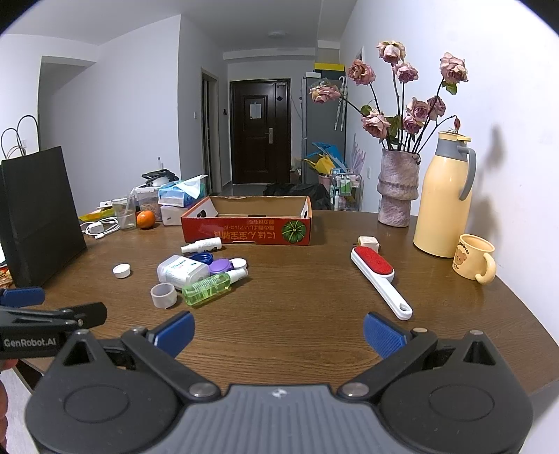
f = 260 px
closer to viewer the white spray bottle located at <202, 245> vs the white box-shaped bottle located at <182, 271>: The white box-shaped bottle
closer to viewer the red open cardboard box located at <246, 231> vs the red-and-white lint brush located at <378, 277>: The red-and-white lint brush
closer to viewer the surface at <87, 180> vs the green bottle located at <207, 288>: The green bottle located at <207, 288>
closer to viewer the white cap located at <121, 270> vs the surface at <162, 85>: The white cap located at <121, 270>
